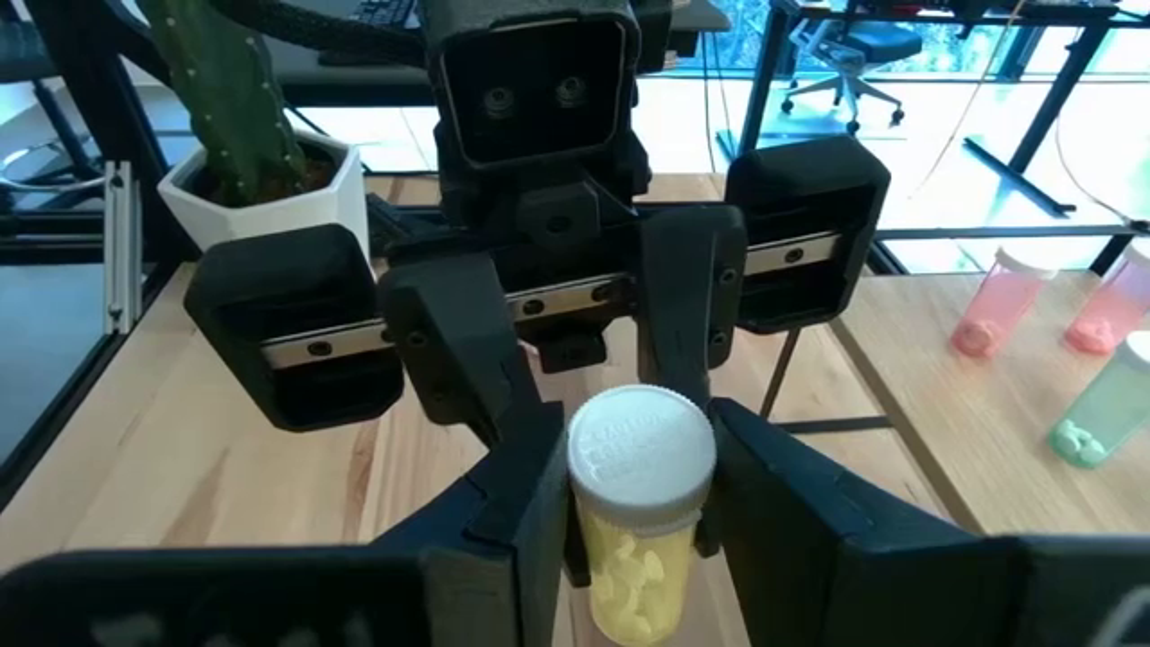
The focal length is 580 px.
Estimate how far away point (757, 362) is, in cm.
51.9
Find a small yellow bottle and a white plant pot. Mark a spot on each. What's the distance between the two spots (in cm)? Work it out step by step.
Small yellow bottle: at (640, 434), depth ≈ 9.8 cm
White plant pot: at (212, 223), depth ≈ 42.2 cm
Gap across the image ≈ 29.6 cm
Depth gap = 42.2 - 9.8 = 32.4 cm
Total distance = √(gap across the image² + depth gap²) = √(29.6² + 32.4²) = 43.9 cm
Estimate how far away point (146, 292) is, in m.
0.537
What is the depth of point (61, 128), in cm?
201.4
